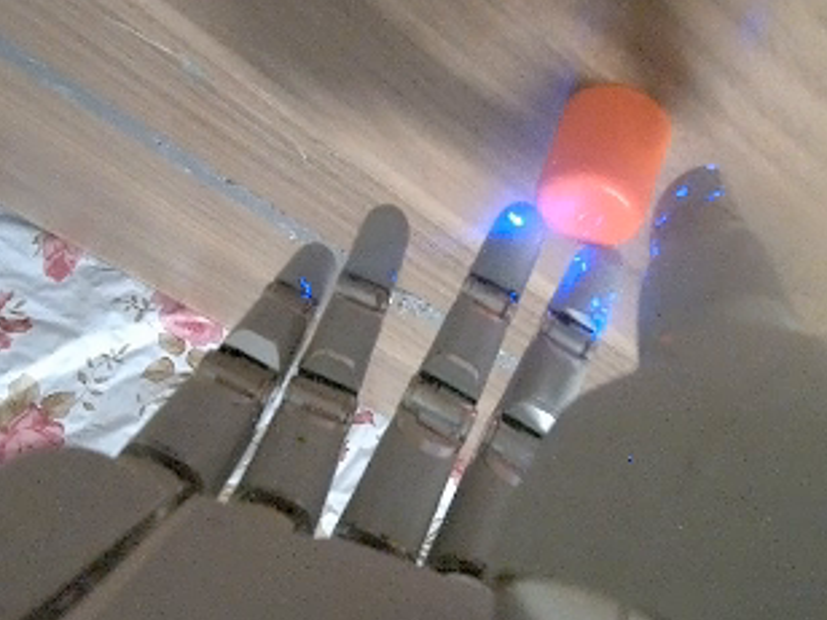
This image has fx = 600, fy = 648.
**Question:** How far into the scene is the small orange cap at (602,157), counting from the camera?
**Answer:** Around 13 cm.

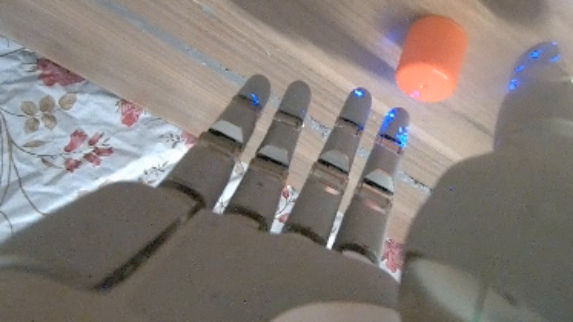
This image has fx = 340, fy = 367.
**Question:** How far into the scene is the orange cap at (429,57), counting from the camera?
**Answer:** Around 14 cm.

